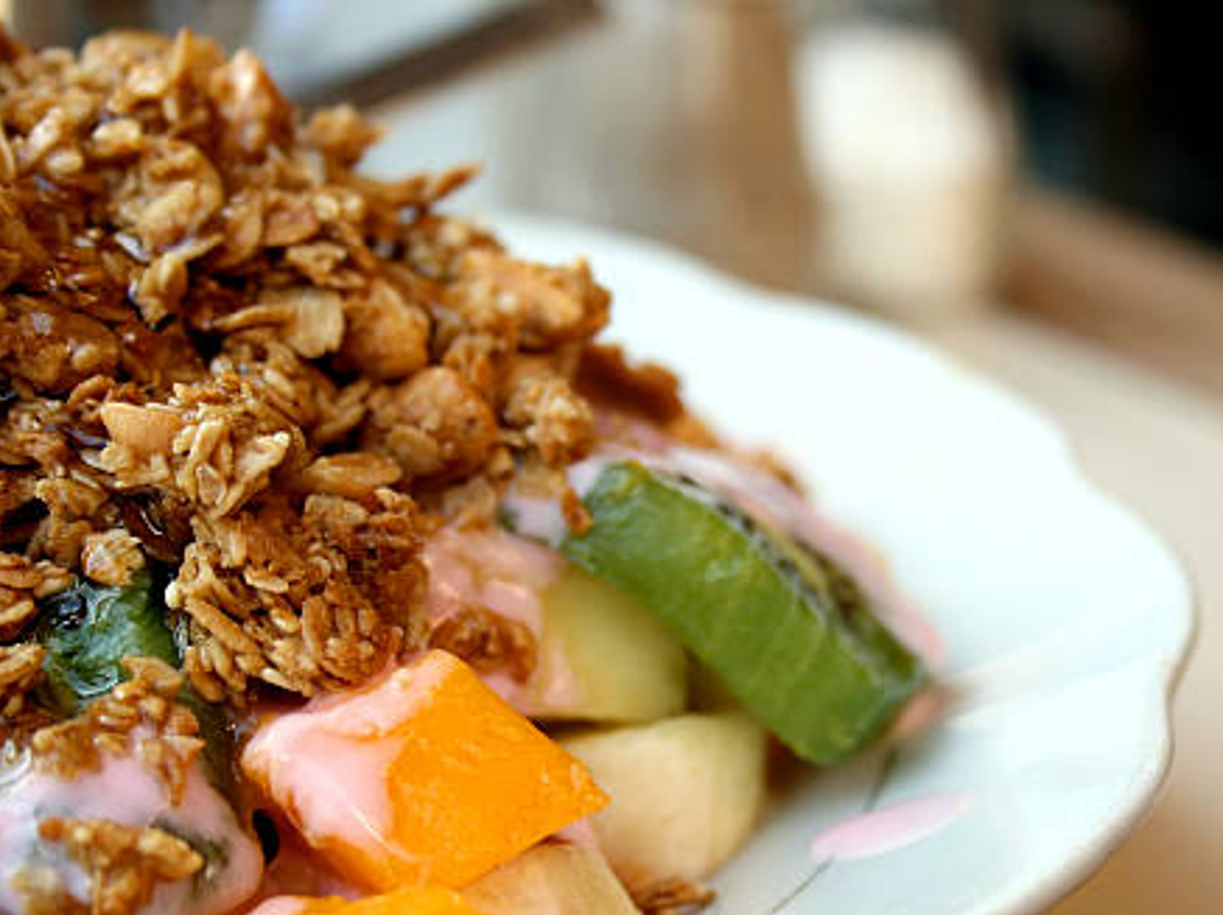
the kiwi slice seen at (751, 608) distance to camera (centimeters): 25.9
